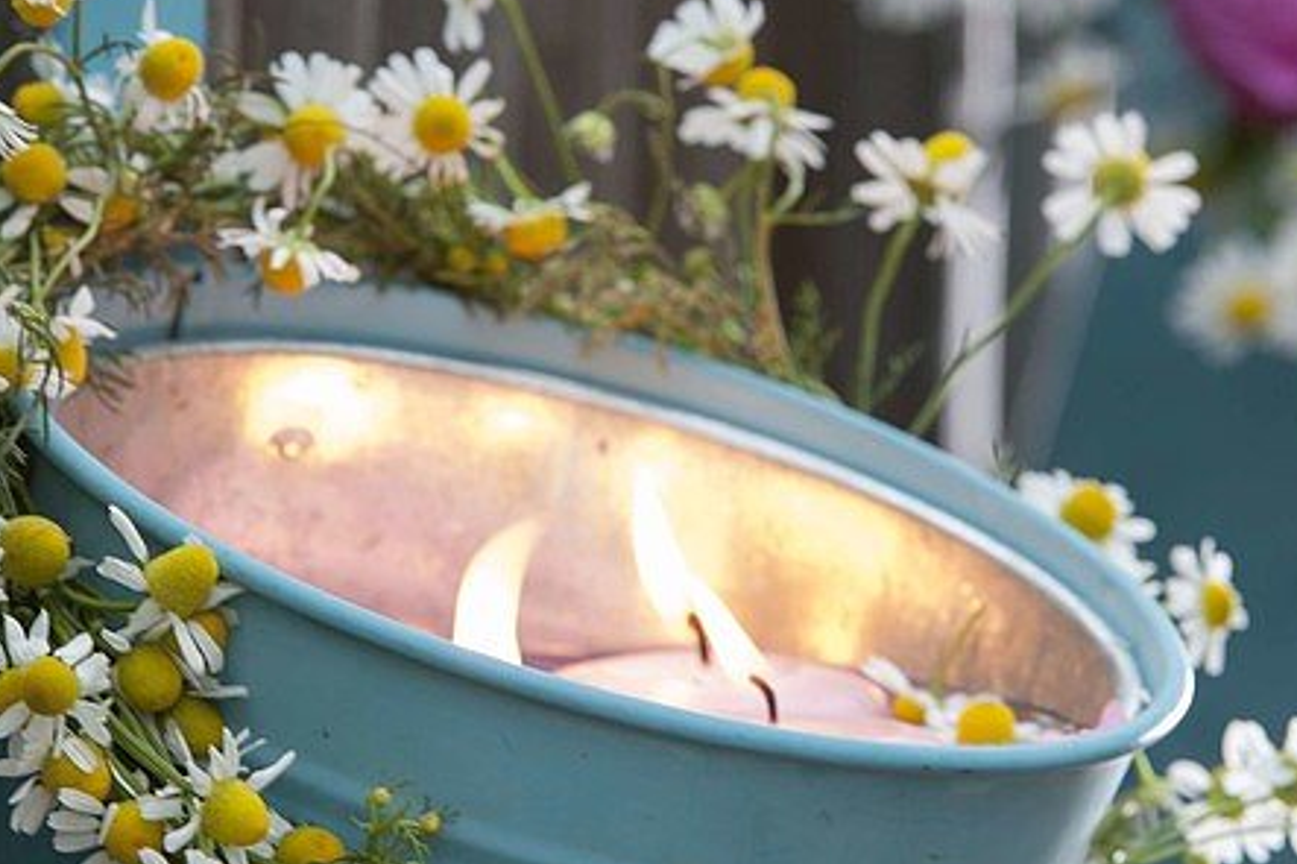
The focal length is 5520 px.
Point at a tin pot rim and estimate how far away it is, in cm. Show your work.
Pixel: (674, 382)
Endpoints: (24, 411), (1187, 663)
Size in pixels = √((1187 − 24)² + (663 − 411)²) = 1190 px
Physical size ≈ 15.3 cm
Depth = focal length × physical size / size in pixels = 5520 × 15.3 / 1190 = 71.0 cm
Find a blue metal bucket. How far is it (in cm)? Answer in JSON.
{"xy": [560, 847], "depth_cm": 63.8}
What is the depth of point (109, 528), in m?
0.65
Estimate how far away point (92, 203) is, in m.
0.68
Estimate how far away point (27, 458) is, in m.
0.66
